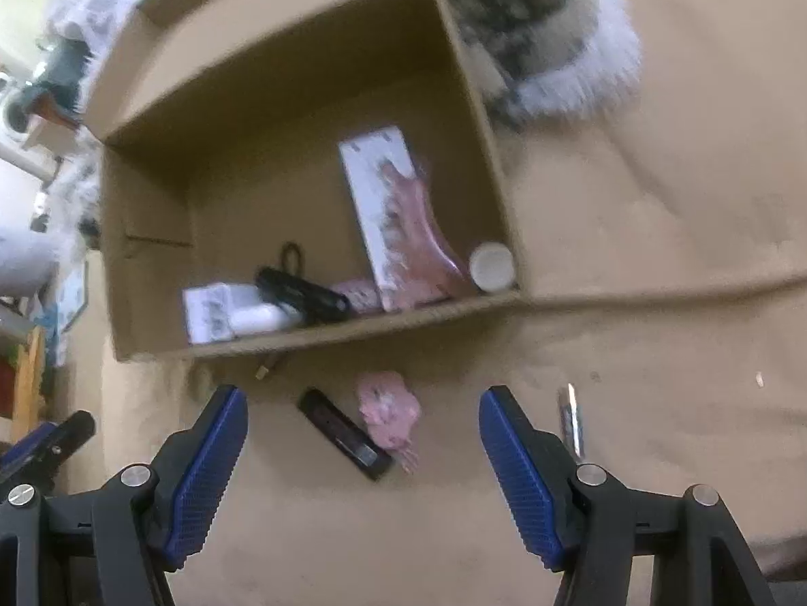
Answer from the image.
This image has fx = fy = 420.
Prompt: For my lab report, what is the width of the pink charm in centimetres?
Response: ~3.5cm

